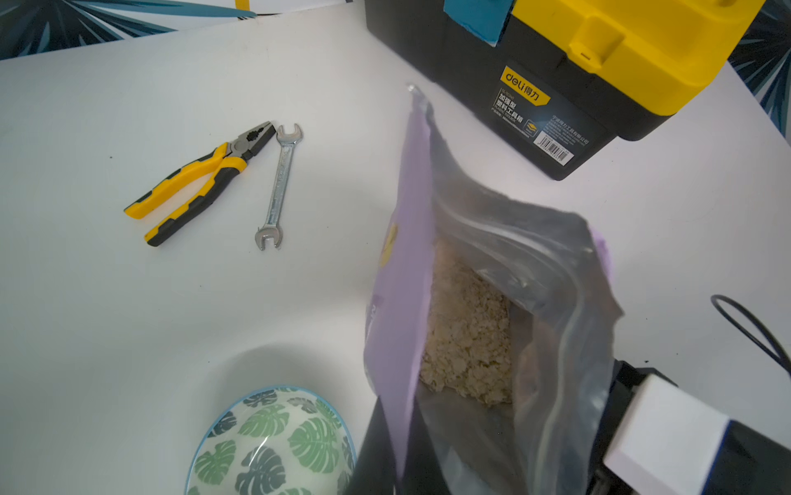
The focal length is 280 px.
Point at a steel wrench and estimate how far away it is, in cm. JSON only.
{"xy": [278, 185], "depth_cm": 31.9}
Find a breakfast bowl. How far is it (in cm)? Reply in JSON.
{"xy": [273, 441], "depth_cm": 24.2}
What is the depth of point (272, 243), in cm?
30.2
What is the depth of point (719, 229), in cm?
33.2
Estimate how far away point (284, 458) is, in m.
0.240
